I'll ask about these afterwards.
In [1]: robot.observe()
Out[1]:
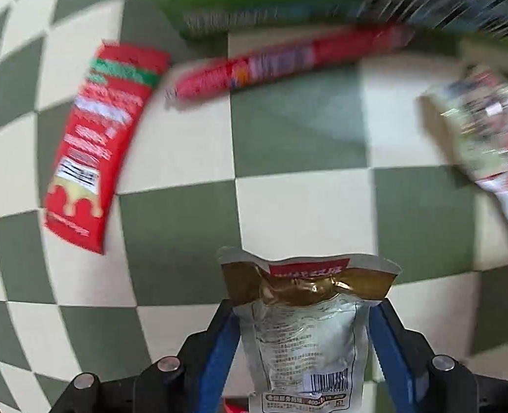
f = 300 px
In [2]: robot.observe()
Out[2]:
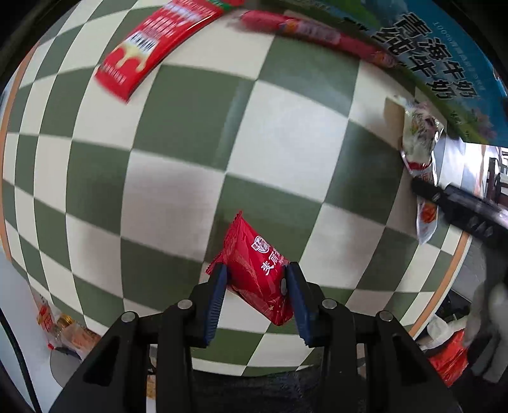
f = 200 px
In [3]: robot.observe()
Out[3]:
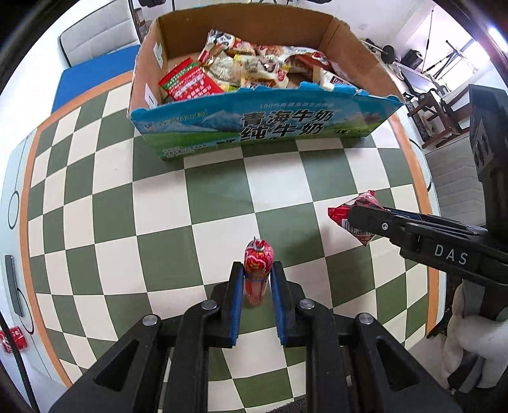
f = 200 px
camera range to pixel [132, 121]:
13.5 cm
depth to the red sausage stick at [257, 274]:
11.2 cm
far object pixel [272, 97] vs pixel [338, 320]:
pixel [272, 97]
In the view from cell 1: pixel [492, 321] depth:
16.5 cm
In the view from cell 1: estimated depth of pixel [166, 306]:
18.1 cm
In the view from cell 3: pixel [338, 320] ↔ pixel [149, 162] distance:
27.9 cm
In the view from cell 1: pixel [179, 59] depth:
16.5 cm
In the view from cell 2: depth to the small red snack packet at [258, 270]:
10.3 cm
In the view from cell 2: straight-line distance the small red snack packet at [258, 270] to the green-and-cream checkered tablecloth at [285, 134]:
9.0 cm
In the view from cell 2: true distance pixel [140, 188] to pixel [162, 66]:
9.3 cm
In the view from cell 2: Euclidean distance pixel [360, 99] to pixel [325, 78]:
3.3 cm
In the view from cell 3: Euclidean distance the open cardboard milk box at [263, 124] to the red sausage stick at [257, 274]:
16.7 cm
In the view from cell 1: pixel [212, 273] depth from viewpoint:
17.6 cm
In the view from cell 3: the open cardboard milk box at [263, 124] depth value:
20.4 cm
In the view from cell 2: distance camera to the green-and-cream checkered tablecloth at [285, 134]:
12.3 cm
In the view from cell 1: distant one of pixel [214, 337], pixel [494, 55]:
pixel [494, 55]
